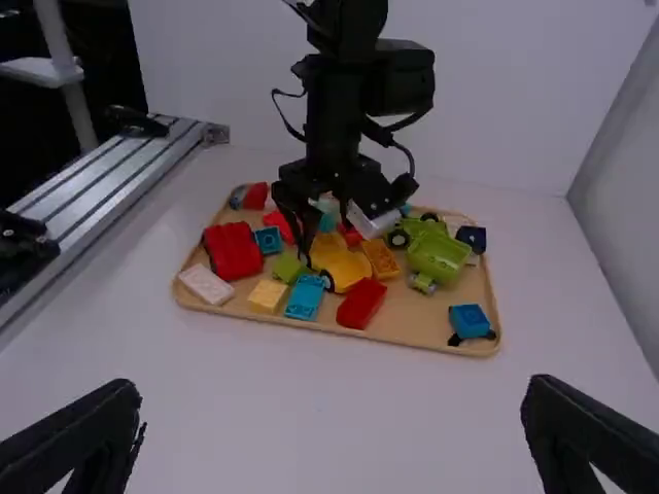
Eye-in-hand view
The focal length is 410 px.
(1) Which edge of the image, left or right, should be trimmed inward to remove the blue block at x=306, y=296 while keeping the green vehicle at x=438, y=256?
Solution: left
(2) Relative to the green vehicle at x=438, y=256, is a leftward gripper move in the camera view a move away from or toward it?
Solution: away from
